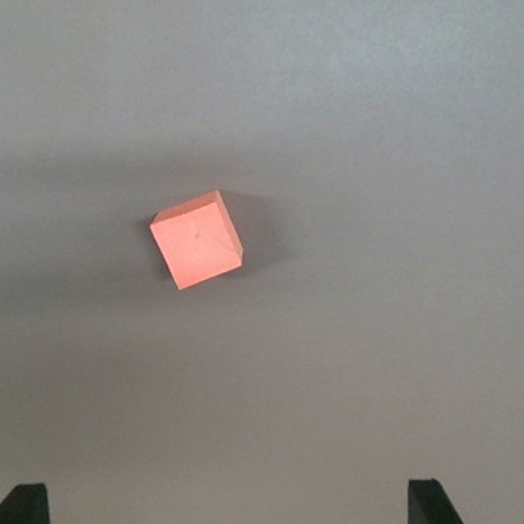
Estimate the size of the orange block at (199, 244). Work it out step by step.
True size: about 6.7 cm
Endpoints: (182, 204), (212, 275)
Apparent size = sqrt((212 - 182)^2 + (275 - 204)^2) = 77 px
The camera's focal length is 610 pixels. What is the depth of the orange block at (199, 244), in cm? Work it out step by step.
Distance = focal length * true size / apparent size = 610 * 6.7 / 77 = 53.1 cm
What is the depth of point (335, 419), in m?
0.632
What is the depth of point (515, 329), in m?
0.604
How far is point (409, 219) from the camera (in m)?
0.573
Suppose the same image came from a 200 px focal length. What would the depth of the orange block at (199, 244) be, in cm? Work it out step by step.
Distance = focal length * true size / apparent size = 200 * 6.7 / 77 = 17.4 cm
